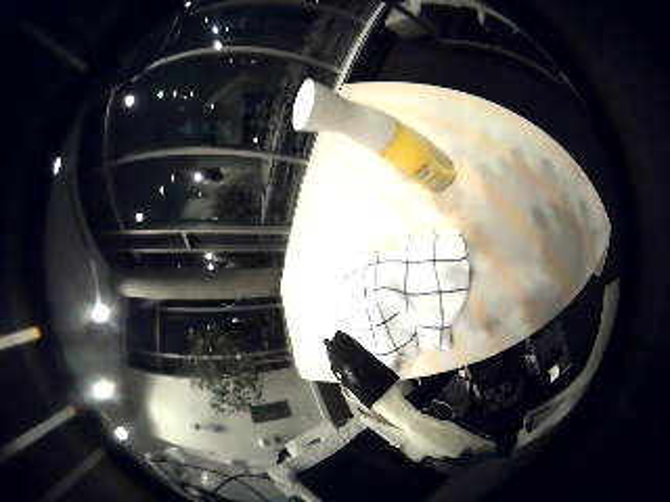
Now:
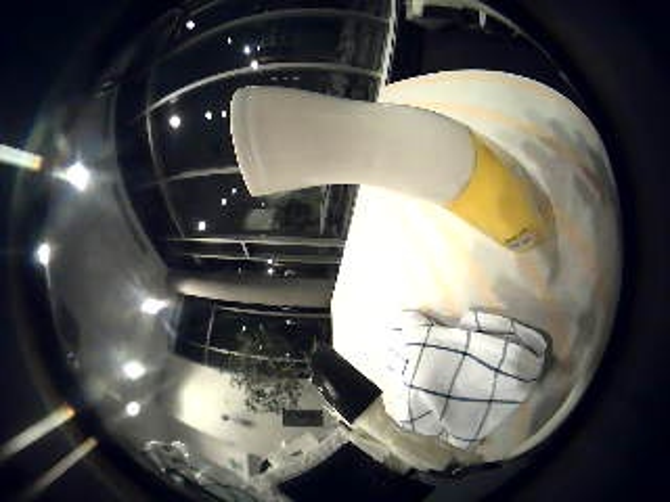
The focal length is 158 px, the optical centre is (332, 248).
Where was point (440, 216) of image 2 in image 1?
[379, 183]
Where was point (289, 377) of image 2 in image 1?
[248, 371]
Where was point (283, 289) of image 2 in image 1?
[228, 281]
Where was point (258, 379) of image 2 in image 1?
[218, 379]
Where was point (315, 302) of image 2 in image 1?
[262, 292]
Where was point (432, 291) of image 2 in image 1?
[376, 237]
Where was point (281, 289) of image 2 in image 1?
[226, 282]
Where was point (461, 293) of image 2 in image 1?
[398, 231]
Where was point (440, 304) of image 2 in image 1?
[384, 244]
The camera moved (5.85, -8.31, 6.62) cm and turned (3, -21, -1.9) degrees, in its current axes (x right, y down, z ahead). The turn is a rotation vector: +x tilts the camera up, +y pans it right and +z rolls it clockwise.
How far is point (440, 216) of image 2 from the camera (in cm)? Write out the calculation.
Same point in image 1: (379, 183)
Lens distortion: too large to triangulate
Depth ≈ 24.8 cm
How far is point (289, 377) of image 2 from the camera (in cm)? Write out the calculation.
Same point in image 1: (248, 371)
Lens distortion: too large to triangulate
Depth ≈ 187.4 cm
